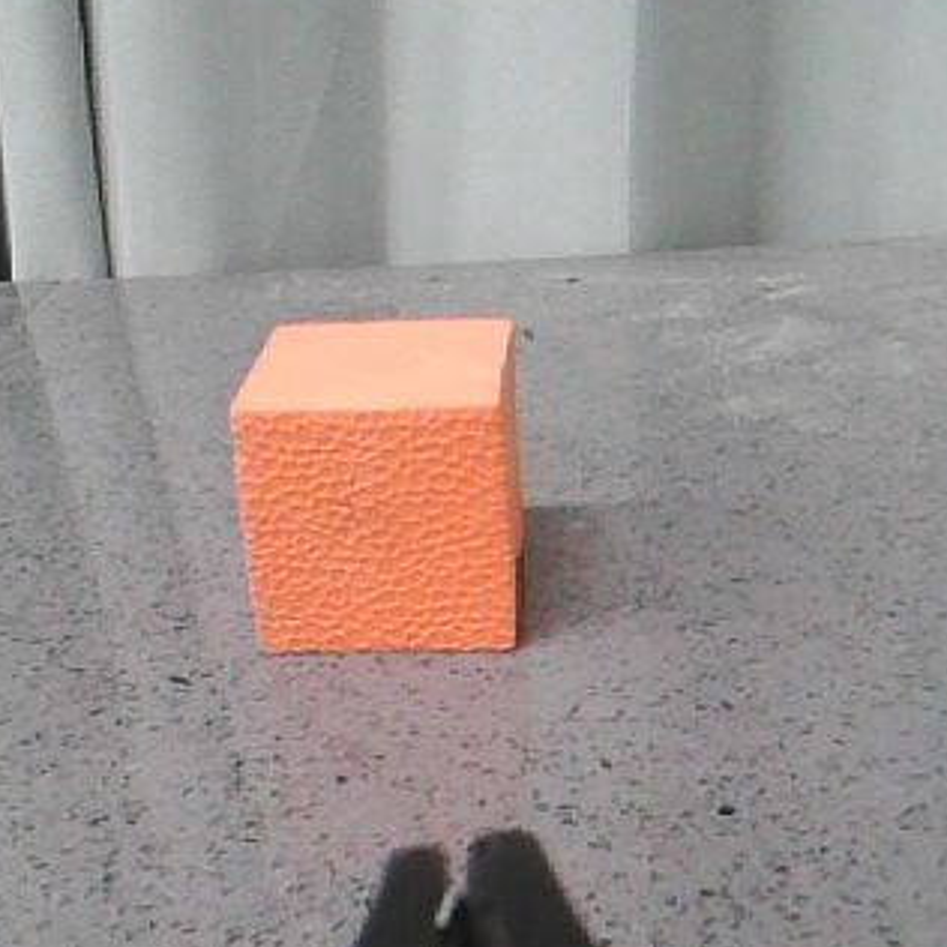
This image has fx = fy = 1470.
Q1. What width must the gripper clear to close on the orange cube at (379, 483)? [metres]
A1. 0.062 m or so.

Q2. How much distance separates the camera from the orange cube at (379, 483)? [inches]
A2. I'd say 12.5 in.

